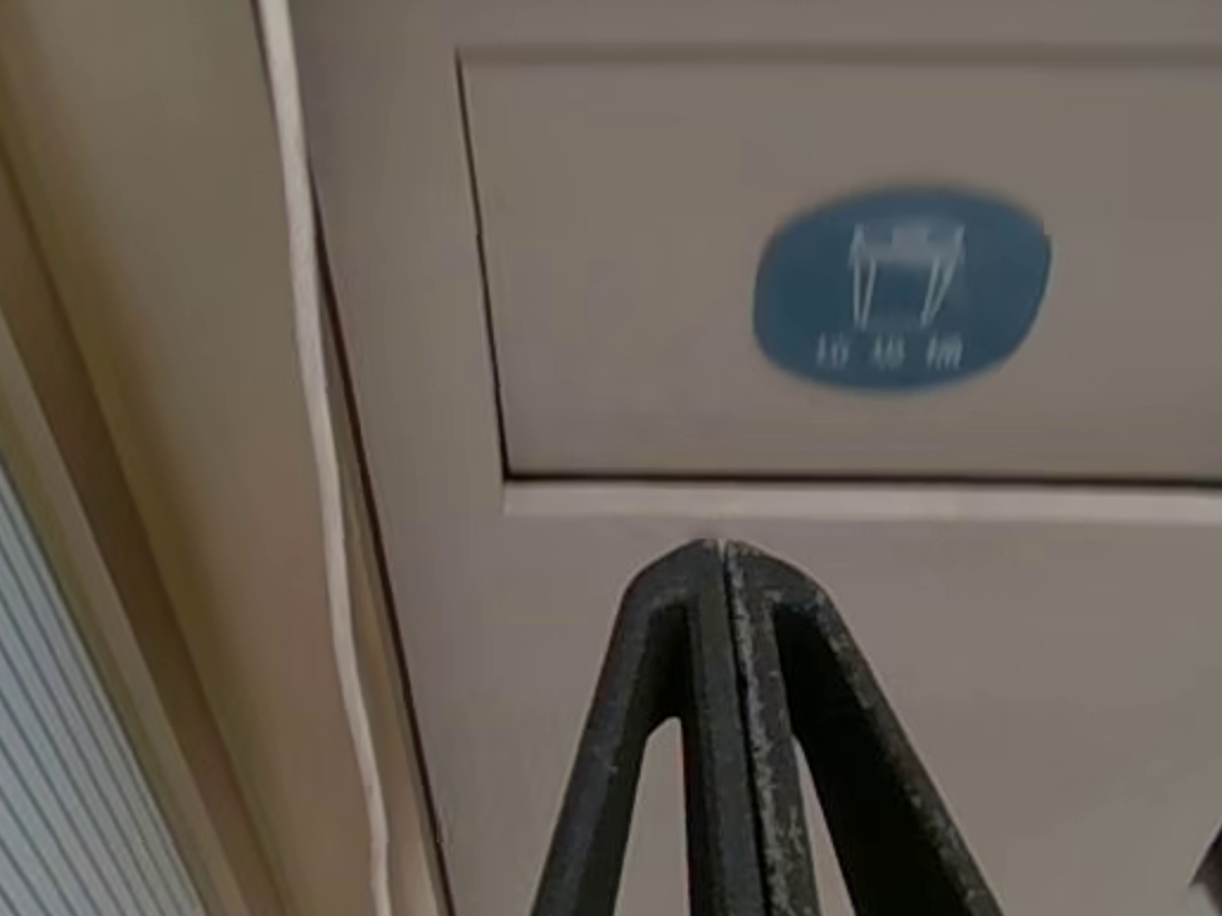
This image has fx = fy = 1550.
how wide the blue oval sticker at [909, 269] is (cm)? Maybe 10 centimeters.
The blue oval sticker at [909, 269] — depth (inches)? 21 inches.
